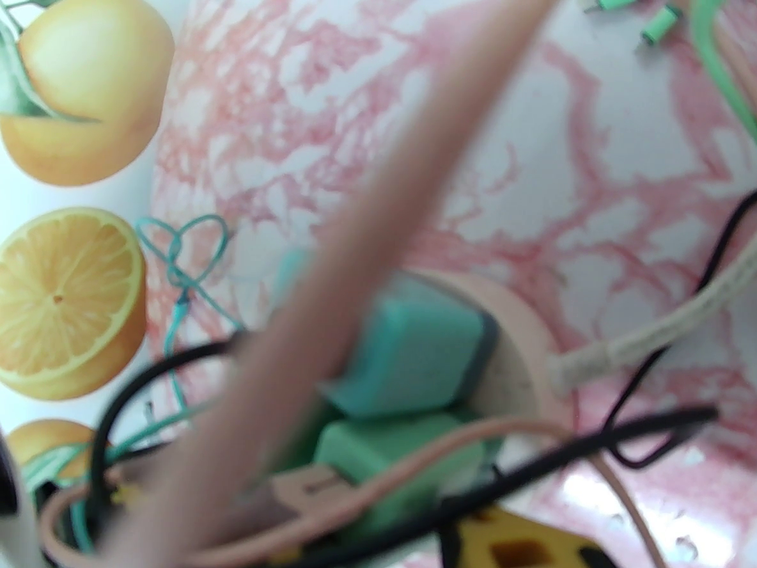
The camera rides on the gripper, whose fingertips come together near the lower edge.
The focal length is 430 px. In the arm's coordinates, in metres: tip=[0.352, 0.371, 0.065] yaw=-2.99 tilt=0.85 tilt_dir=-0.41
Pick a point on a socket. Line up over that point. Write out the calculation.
Socket: at (518, 339)
Going straight down, the gripper lands at: (393, 521)
Error right in the picture ≈ 0.006 m
Error up in the picture ≈ 0.039 m
Picture right, in the arm's axes = (cos(yaw), sin(yaw)) = (cos(-2.99), sin(-2.99)) = (-0.989, -0.151)
Picture up, in the arm's axes = (-sin(yaw), cos(yaw)) = (0.151, -0.989)
Move = error right * picture right + error up * picture up = 0.006 * (-0.989, -0.151) + 0.039 * (0.151, -0.989) = (0.000, -0.039) m
Target = tip + move = (0.352, 0.371) + (0.000, -0.039) = (0.352, 0.332) m
Distance to move = sqrt(0.000^2 + (-0.039)^2) = 0.039 m
Lined up before moving (within 0.02 m)? 0.039 >= 0.02, so no
